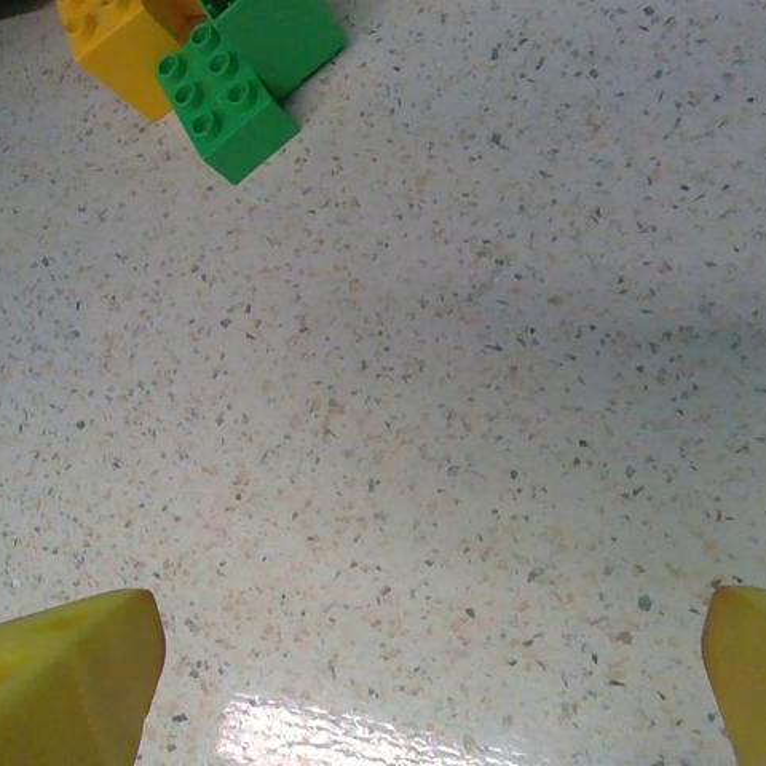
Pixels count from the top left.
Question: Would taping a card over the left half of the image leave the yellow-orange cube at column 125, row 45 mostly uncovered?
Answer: no

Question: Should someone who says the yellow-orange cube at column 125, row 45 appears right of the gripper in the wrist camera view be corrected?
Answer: yes

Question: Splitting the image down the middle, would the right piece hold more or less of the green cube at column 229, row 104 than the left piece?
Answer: less

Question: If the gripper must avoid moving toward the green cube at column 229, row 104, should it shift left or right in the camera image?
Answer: right

